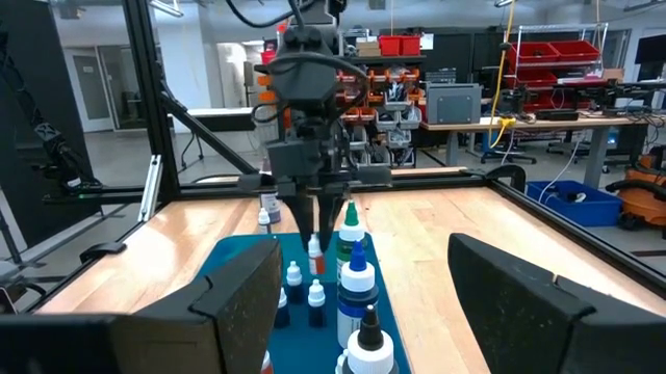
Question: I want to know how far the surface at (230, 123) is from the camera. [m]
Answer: Around 3.88 meters.

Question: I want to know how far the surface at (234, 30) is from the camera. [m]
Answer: Around 4.37 meters.

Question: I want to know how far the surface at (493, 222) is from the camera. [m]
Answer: Around 0.59 meters.

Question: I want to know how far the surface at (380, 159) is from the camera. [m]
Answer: Around 2.35 meters.

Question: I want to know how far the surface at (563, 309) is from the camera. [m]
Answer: Around 0.06 meters.

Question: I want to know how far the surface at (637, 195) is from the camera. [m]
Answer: Around 2.33 meters.

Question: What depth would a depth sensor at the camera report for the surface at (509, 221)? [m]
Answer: Around 0.60 meters.

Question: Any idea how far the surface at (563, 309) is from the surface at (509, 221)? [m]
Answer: Around 0.60 meters.

